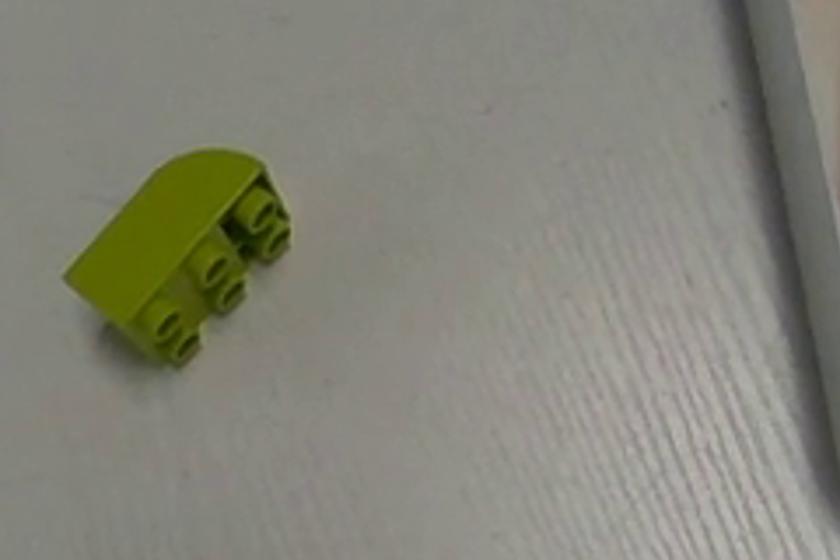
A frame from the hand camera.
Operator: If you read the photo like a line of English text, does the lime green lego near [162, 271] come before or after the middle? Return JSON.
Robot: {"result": "before"}
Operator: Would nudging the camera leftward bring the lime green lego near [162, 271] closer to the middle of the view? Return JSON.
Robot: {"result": "yes"}
